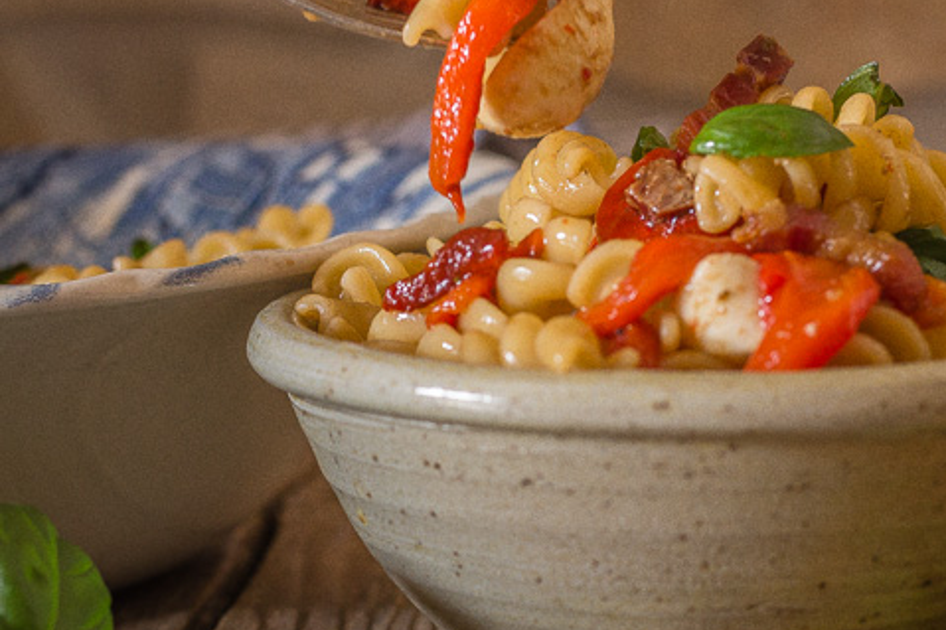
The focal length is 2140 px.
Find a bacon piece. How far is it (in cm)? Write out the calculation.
Pixel: (850, 253)
Endpoints: (759, 230), (925, 283)
Size in the image = √((925 − 759)² + (283 − 230)²) = 174 px
True size ≈ 2.9 cm
Depth = focal length × true size / size in the image = 2140 × 2.9 / 174 = 35.7 cm
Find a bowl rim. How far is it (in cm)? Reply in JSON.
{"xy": [755, 399], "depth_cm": 31.7}
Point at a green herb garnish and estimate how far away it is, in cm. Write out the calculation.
Pixel: (769, 133)
Endpoints: (696, 135), (852, 141)
Size in the image = √((852 − 696)² + (141 − 135)²) = 156 px
True size ≈ 2.6 cm
Depth = focal length × true size / size in the image = 2140 × 2.6 / 156 = 35.7 cm
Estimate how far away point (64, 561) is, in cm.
34.6
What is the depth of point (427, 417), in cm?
33.5
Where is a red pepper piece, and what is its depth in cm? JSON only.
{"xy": [484, 40], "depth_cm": 39.3}
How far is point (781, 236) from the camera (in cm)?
35.6
